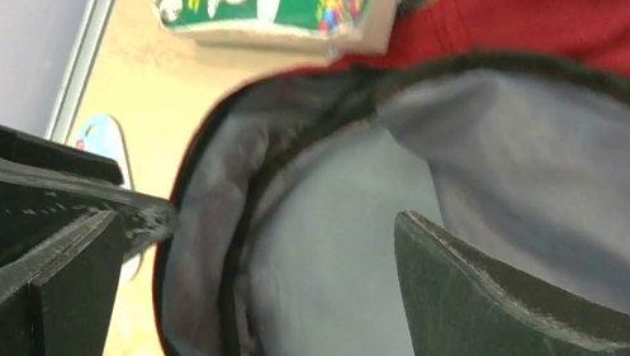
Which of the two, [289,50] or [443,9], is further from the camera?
[289,50]

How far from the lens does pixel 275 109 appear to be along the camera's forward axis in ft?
1.18

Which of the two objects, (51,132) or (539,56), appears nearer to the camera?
(539,56)

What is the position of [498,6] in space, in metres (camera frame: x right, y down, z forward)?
(0.104, -0.098, 0.322)

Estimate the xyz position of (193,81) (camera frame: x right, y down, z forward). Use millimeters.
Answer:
(-106, -84, 468)

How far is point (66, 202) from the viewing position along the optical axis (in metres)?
0.17

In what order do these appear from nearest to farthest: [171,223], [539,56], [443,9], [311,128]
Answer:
[171,223] → [539,56] → [443,9] → [311,128]

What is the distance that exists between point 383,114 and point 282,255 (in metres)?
0.14

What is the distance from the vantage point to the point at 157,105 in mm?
489

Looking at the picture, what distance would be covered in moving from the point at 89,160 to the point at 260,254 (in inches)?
6.74

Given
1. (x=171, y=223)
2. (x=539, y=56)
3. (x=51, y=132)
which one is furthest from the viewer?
(x=51, y=132)

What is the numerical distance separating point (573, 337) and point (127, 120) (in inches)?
19.44

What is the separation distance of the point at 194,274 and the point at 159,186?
153mm

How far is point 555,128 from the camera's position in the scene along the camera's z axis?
10.22 inches

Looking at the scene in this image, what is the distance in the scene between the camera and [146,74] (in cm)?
50.0

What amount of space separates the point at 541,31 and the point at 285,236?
0.669 feet

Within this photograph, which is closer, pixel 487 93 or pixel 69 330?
pixel 69 330

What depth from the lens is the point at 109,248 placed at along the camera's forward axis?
132 millimetres

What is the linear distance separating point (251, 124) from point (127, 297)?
238 millimetres

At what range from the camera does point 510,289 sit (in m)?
0.09

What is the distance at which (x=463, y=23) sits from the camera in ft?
1.09

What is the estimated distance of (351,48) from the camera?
34.5 cm

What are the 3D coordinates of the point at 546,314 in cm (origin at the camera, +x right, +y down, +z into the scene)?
(3.3, 2.0, 8.2)
